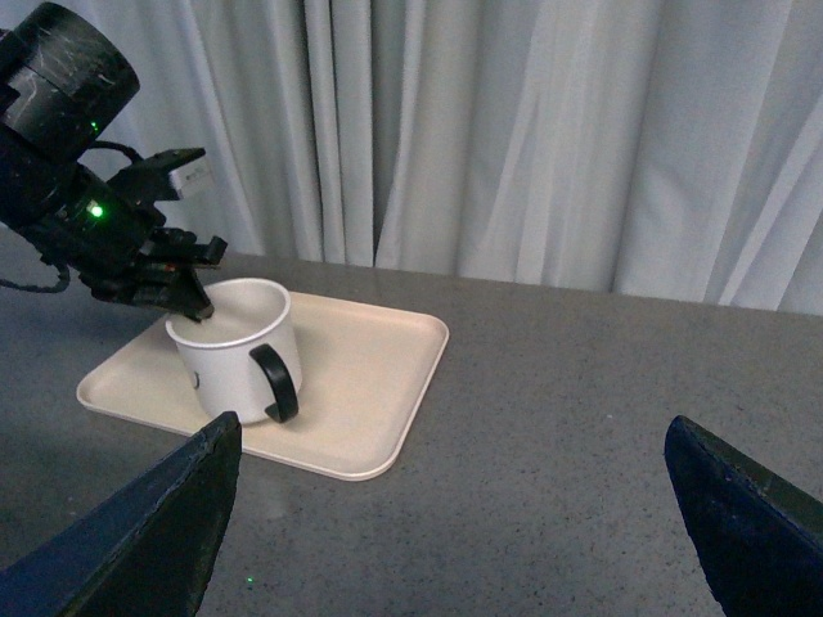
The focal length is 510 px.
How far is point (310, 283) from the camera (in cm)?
64.3
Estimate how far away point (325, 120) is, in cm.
57.1
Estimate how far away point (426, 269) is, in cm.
66.9
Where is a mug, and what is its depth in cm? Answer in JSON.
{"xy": [238, 354], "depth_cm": 36.5}
